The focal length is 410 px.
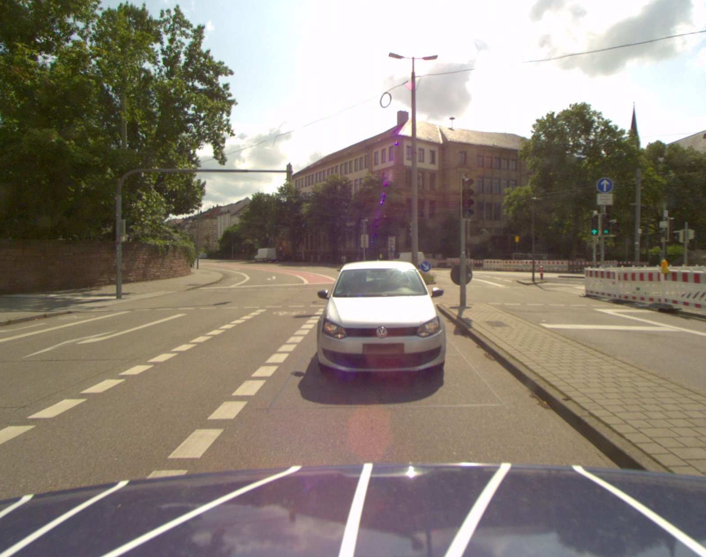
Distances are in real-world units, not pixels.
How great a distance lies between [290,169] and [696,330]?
15.8 m

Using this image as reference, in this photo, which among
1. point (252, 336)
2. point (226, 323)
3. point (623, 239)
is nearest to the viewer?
point (252, 336)

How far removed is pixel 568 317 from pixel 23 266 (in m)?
21.0

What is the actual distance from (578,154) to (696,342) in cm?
5072

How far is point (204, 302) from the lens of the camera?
15797 millimetres

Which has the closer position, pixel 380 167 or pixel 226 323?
pixel 226 323

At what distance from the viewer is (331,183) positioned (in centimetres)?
6673

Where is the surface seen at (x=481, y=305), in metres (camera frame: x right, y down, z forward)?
(4.09, 0.86, 12.73)

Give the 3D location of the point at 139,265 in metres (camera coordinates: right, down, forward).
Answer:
(-12.45, -0.79, 24.37)

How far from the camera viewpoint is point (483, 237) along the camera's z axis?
51868 mm

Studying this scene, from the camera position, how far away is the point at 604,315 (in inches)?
430

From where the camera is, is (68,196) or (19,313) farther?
(68,196)

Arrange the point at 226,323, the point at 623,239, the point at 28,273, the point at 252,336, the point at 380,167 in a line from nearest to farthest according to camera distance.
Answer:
the point at 252,336 → the point at 226,323 → the point at 28,273 → the point at 623,239 → the point at 380,167

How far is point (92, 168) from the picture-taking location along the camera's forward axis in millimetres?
18833

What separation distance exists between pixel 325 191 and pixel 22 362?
2385 inches

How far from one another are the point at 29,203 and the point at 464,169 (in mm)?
58501

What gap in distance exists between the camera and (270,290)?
2022 centimetres

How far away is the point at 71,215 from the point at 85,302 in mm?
4668

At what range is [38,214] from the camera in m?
17.6

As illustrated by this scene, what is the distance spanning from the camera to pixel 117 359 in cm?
722

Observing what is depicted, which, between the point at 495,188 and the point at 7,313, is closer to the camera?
the point at 7,313

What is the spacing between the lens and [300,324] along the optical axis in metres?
10.1

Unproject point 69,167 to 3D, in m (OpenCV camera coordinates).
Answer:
(-12.17, -4.79, 17.87)
